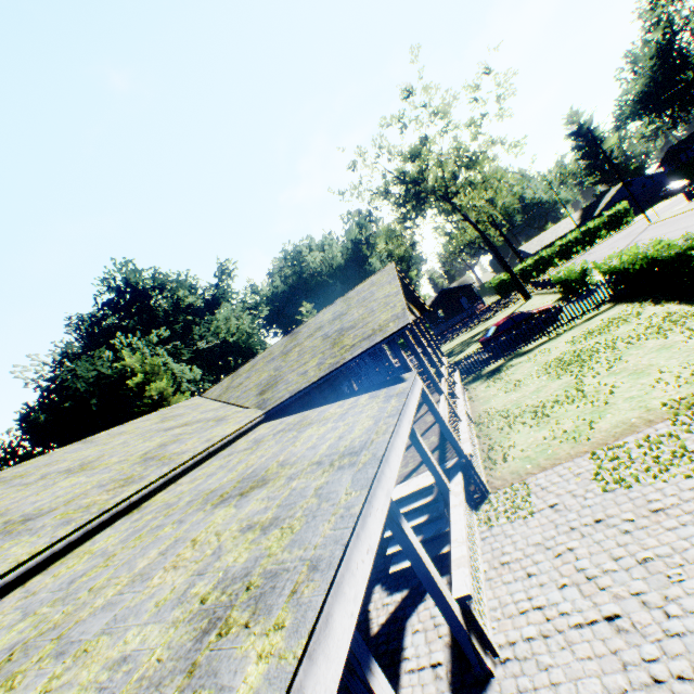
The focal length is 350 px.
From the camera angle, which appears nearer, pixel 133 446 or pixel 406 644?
pixel 406 644

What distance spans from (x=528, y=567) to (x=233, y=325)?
37.8 metres

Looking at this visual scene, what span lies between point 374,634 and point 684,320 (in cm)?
1262

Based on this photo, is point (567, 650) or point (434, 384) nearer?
point (567, 650)

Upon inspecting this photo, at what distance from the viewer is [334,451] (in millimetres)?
4258

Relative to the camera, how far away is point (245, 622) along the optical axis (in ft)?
6.16

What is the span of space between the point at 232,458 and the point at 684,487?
24.1 ft

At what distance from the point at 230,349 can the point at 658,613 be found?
143 feet

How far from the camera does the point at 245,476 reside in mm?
4652

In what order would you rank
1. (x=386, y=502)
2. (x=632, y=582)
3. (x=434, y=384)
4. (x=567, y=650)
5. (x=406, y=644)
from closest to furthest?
(x=386, y=502), (x=567, y=650), (x=632, y=582), (x=406, y=644), (x=434, y=384)

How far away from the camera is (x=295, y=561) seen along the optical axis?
2.27m

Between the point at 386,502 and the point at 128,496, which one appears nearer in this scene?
the point at 386,502

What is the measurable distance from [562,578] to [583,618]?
2.33 feet

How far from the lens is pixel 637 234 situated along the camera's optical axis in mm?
34719

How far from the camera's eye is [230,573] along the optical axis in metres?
2.43

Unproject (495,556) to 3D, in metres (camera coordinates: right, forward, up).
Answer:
(2.71, 6.36, -3.85)

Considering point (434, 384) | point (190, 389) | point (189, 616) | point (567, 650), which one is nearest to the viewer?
point (189, 616)

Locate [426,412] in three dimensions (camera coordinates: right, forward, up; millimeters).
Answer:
(3252, 14156, -2676)

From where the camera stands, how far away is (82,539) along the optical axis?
15.2ft

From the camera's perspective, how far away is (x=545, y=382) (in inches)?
501

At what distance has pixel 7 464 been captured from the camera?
35719mm

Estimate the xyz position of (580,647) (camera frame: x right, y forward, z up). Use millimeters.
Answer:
(2854, 4238, -3675)

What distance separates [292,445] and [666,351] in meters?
10.8
